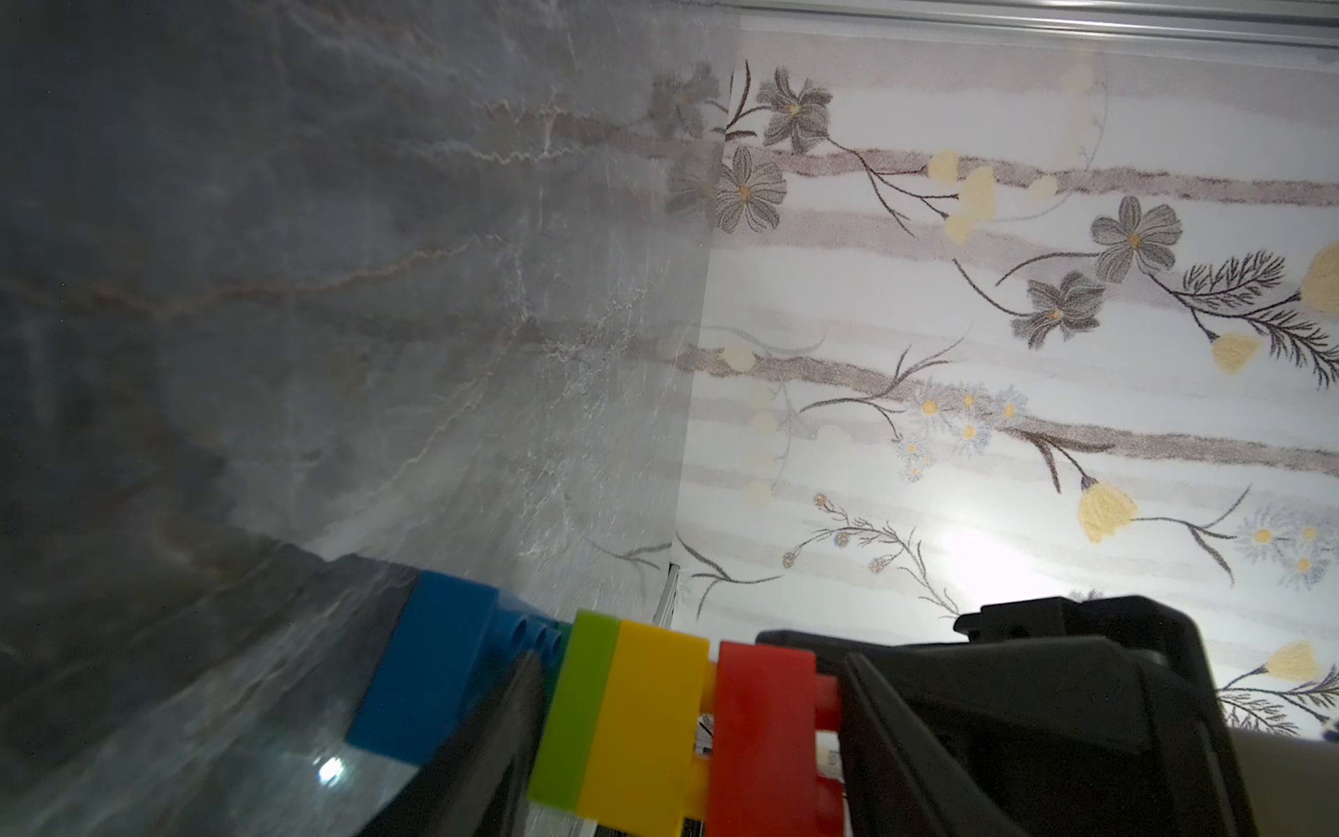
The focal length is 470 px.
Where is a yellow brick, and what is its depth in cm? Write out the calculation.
Location: (634, 789)
Edges: (598, 720), (693, 743)
Apparent size = sqrt((693 - 598)^2 + (743 - 720)^2) = 98 px
Real size ≈ 1.9 cm
Depth = focal length * real size / apparent size = 470 * 1.9 / 98 = 9.1 cm
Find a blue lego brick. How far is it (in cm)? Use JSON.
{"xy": [467, 626], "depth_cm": 9.9}
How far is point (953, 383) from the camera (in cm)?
64.9
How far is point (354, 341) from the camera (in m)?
0.08
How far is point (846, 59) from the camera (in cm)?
60.0
